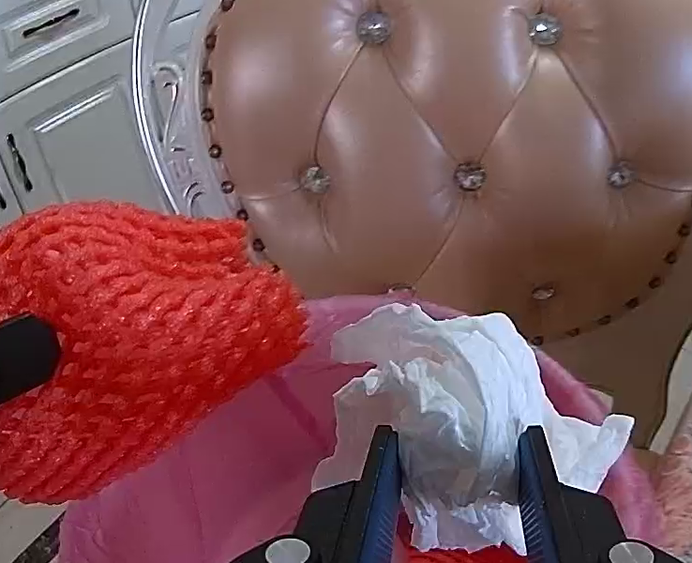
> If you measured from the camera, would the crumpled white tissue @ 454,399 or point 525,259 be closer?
crumpled white tissue @ 454,399
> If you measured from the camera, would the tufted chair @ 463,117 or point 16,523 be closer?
tufted chair @ 463,117
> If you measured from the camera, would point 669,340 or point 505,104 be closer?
point 505,104
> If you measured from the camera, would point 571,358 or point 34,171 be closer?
point 571,358
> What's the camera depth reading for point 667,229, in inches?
16.9
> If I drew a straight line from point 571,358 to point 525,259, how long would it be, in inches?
5.7
